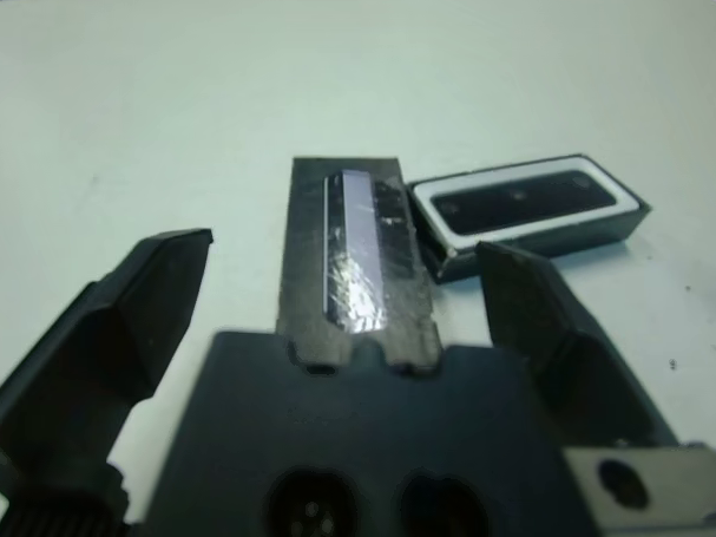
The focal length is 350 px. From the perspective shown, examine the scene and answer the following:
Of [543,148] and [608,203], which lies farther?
[543,148]

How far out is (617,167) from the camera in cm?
24.1

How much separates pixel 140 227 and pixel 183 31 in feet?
0.939

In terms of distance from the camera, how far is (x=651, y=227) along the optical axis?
0.656 ft

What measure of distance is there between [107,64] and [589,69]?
1.458ft

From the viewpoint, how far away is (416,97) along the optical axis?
11.29 inches

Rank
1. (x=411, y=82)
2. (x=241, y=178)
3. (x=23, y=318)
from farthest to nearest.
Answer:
(x=411, y=82) → (x=241, y=178) → (x=23, y=318)

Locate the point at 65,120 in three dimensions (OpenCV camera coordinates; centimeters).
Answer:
(-21.4, -10.8, 24.4)

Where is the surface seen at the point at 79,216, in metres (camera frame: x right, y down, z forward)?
(-0.152, -0.029, 0.184)

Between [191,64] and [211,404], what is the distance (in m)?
0.350

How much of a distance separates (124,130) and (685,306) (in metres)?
0.343

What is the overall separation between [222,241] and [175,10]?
0.382 meters

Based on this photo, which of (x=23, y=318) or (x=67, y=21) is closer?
(x=23, y=318)

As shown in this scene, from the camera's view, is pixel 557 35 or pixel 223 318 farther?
pixel 557 35

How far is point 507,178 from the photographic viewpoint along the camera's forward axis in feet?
0.600

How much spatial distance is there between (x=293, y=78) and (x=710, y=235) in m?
0.308

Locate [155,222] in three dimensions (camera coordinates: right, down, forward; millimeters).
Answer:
(-110, -25, 184)

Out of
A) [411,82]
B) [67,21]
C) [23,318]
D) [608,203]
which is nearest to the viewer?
[23,318]

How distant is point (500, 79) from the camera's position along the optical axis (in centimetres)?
31.3

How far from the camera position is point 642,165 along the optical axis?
0.243 m

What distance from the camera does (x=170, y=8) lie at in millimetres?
394

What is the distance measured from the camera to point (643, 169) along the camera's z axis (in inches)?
9.44

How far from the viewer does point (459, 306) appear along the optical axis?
0.520 ft
